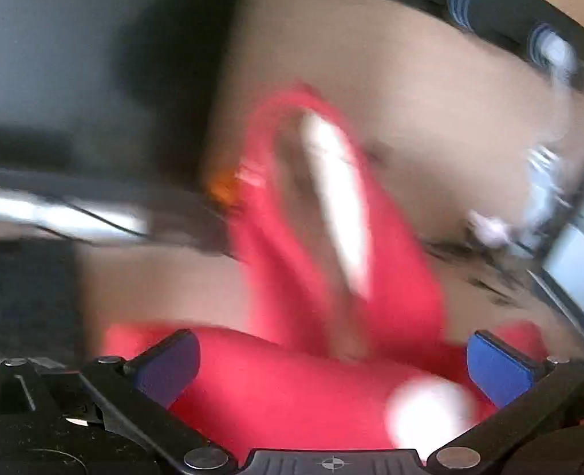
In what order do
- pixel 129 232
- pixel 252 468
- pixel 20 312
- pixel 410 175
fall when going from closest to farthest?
pixel 252 468, pixel 20 312, pixel 129 232, pixel 410 175

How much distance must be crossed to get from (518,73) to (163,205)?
441 millimetres

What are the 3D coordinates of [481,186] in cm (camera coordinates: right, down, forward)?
(25.7, -7.0, 54.4)

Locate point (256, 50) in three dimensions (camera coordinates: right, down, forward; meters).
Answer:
(-0.037, -0.183, 0.395)

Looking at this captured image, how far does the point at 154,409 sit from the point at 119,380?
0.050 feet

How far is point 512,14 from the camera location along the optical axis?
15.40 inches

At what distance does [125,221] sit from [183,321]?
0.416ft

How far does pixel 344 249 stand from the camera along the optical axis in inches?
13.78

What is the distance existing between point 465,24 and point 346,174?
0.234 metres

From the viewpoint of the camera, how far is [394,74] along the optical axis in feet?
1.436

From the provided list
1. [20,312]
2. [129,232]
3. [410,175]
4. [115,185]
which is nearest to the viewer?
[20,312]

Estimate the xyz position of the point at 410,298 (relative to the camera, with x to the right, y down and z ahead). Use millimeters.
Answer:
(97, 51, 346)

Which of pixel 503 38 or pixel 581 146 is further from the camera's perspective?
pixel 581 146

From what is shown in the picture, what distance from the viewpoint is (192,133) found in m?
0.313

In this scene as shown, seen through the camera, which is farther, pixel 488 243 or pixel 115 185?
pixel 488 243

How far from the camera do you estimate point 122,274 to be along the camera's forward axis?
1.209ft

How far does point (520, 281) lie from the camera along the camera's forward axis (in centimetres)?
55.5

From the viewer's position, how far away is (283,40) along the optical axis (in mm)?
395

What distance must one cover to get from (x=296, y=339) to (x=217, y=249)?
16.1cm

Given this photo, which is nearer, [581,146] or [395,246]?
[395,246]

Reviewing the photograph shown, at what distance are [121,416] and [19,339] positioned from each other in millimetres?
234

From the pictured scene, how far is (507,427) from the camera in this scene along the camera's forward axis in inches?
2.59

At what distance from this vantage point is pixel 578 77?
45.8 cm
